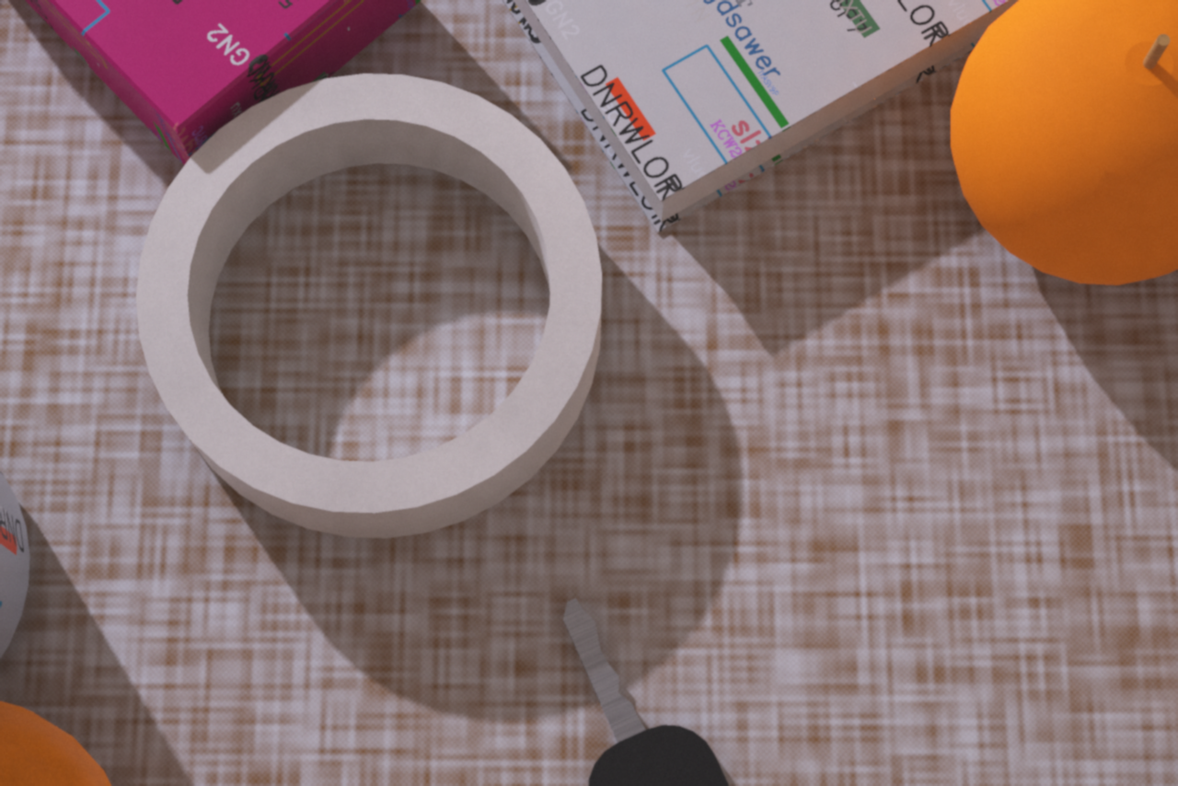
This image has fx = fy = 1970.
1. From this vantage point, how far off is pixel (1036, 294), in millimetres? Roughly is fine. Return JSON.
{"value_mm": 438}
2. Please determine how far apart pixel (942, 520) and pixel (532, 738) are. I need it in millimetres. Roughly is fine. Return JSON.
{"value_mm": 99}
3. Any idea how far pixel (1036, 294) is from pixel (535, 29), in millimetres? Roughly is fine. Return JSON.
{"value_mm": 128}
